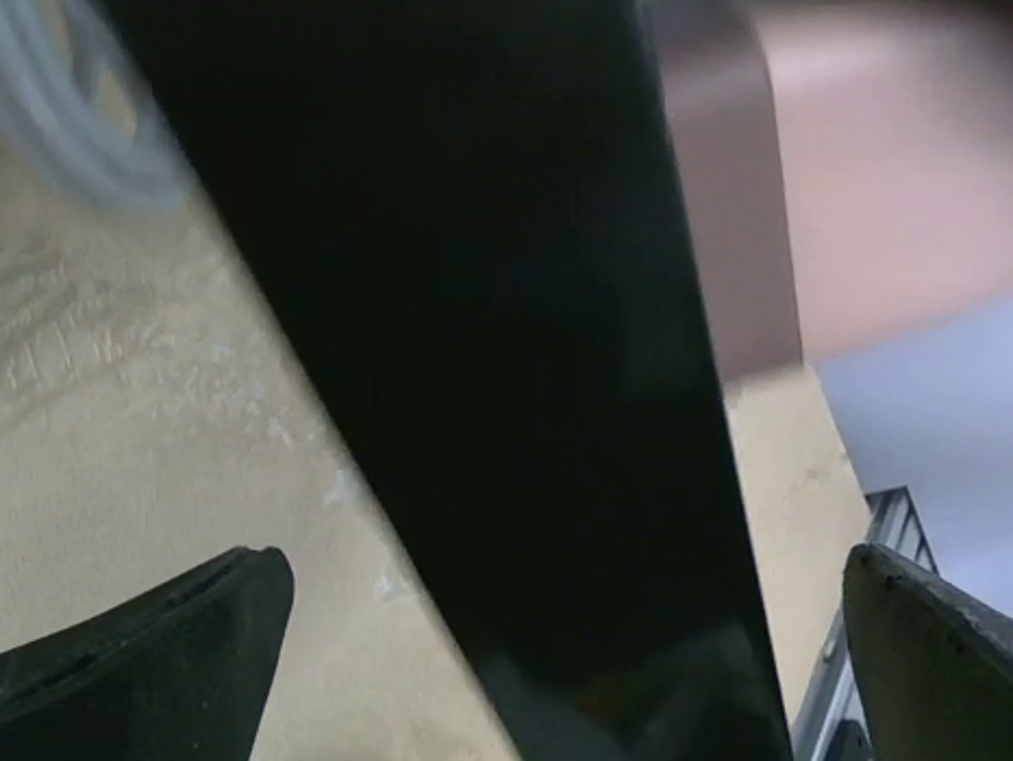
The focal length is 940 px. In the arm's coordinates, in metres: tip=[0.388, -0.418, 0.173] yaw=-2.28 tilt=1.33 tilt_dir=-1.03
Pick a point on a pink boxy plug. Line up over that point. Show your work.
Pink boxy plug: pixel (892, 159)
Spot straight below the gripper: (102, 632)
Offset right in the picture ≈ -0.030 m (measured parallel to the ground, though from here the point appears right of the landing spot)
Offset up in the picture ≈ 0.029 m
Picture right, in the arm's axes = (cos(yaw), sin(yaw)) = (cos(-2.28), sin(-2.28)) = (-0.651, -0.759)
Picture up, in the arm's axes = (-sin(yaw), cos(yaw)) = (0.759, -0.651)
Move = offset right × picture right + offset up × picture up = -0.030 × (-0.651, -0.759) + 0.029 × (0.759, -0.651) = (0.042, 0.004) m
New position = tip + move = (0.388, -0.418) + (0.042, 0.004) = (0.430, -0.414) m
Distance to move = √(0.042² + 0.004²) = 0.042 m
Lined up before the move (within 0.02 m)? 0.042 ≥ 0.02, so no
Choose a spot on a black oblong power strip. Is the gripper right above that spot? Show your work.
Black oblong power strip: pixel (501, 314)
Spot straight below the gripper: (102, 632)
Offset right in the picture ≈ -0.064 m (measured parallel to the ground, though from here the point appears right of the landing spot)
Offset up in the picture ≈ 0.006 m
Picture right, in the arm's axes = (cos(yaw), sin(yaw)) = (cos(-2.28), sin(-2.28)) = (-0.651, -0.759)
Picture up, in the arm's axes = (-sin(yaw), cos(yaw)) = (0.759, -0.651)
Move = offset right × picture right + offset up × picture up = -0.064 × (-0.651, -0.759) + 0.006 × (0.759, -0.651) = (0.046, 0.045) m
New position = tip + move = (0.388, -0.418) + (0.046, 0.045) = (0.434, -0.373) m
Distance to move = √(0.046² + 0.045²) = 0.064 m
Lined up (within 0.02 m)? 0.064 ≥ 0.02, so no
